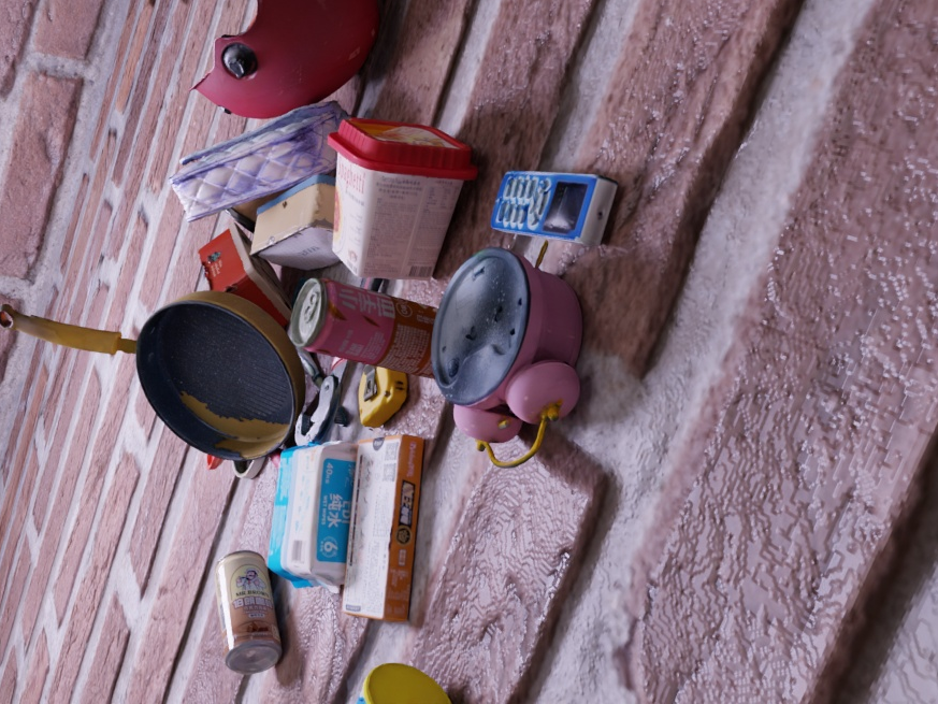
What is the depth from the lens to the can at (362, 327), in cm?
78.1
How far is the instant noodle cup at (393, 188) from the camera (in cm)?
87.9
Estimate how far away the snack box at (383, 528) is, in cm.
84.6
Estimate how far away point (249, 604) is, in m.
0.992
